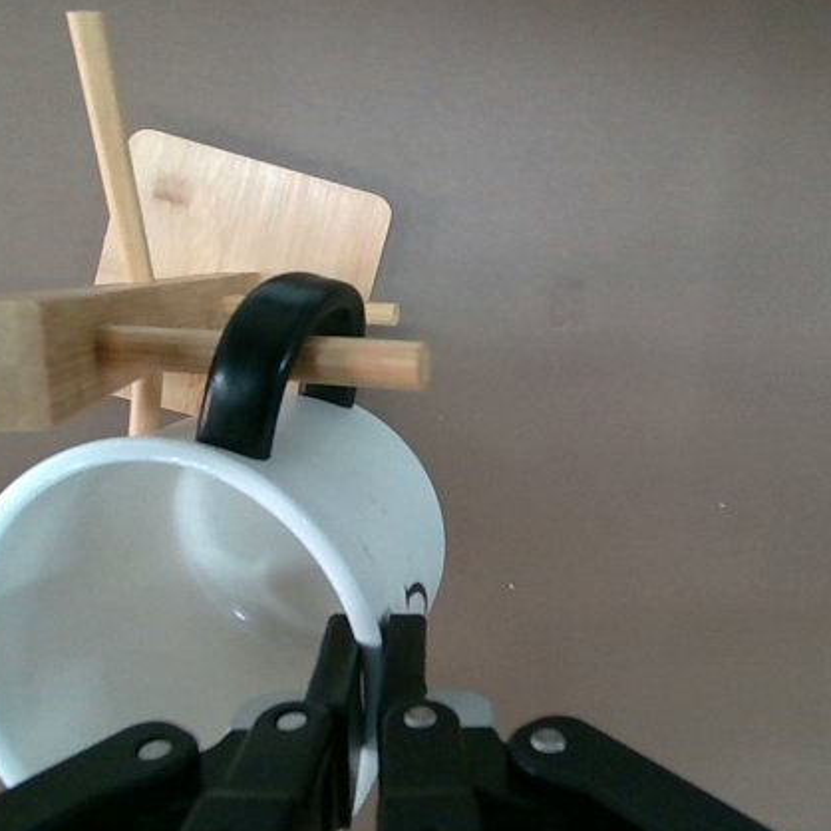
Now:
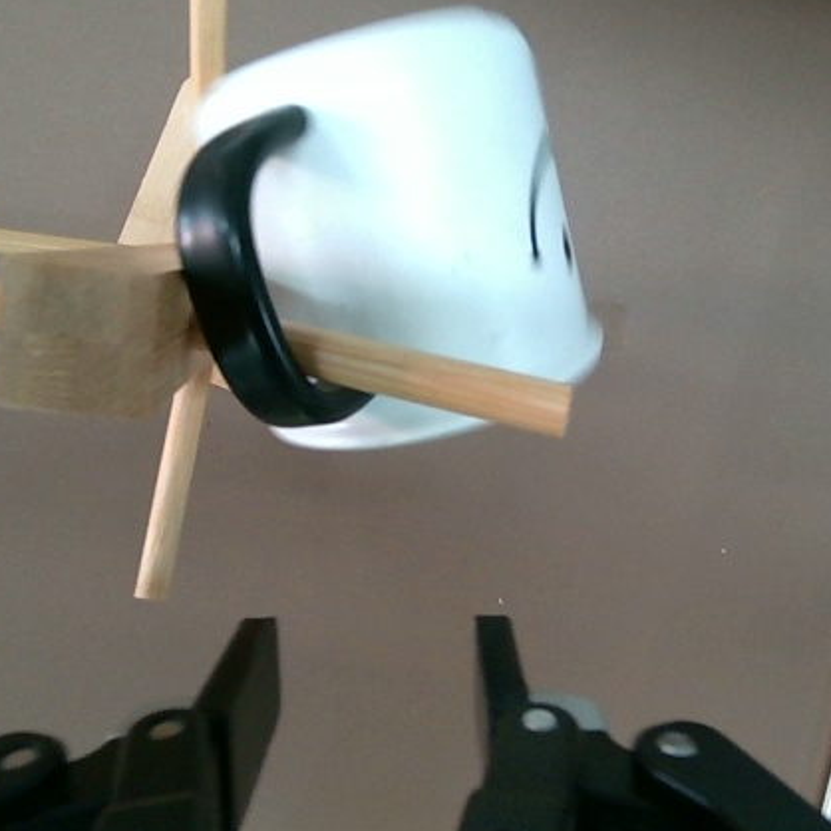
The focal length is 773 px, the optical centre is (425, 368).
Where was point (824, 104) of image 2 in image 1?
[743, 58]
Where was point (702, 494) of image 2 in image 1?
[691, 452]
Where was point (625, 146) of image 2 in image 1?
[556, 129]
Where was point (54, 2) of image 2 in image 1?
[0, 86]
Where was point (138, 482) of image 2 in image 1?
hidden
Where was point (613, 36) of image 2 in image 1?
[527, 28]
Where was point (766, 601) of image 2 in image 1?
[773, 548]
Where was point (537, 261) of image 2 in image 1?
moved
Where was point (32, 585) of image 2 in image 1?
hidden
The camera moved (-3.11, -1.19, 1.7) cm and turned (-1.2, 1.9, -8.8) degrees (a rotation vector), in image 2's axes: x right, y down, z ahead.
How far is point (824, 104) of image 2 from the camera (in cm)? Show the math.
In image 1: (743, 58)
Lens distortion: small
Corrected for the turn = (743, 58) rotated by (1.2, -1.9, 8.8) degrees = (760, 94)
Shift in x = 760 - 824 = -64 px
Pixels from centre = 760 - 425 = 335 px
Depth = (focal length * move right - pixels from centre * move ahead) / shift = (773 * (-3.11) - 335 * 1.7) / (-64) = (-2404.03 - 569.5) / (-64) = -2973.53 / (-64) = 46.5 cm
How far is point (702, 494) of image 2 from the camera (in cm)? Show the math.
In image 1: (691, 452)
Lens distortion: small
Corrected for the turn = (691, 452) rotated by (1.2, -1.9, 8.8) degrees = (648, 472)
Shift in x = 648 - 702 = -54 px
Pixels from centre = 648 - 425 = 223 px
Depth = (focal length * move right - pixels from centre * move ahead) / shift = (773 * (-3.11) - 223 * 1.7) / (-54) = (-2404.03 - 379.1) / (-54) = -2783.13 / (-54) = 51.5 cm
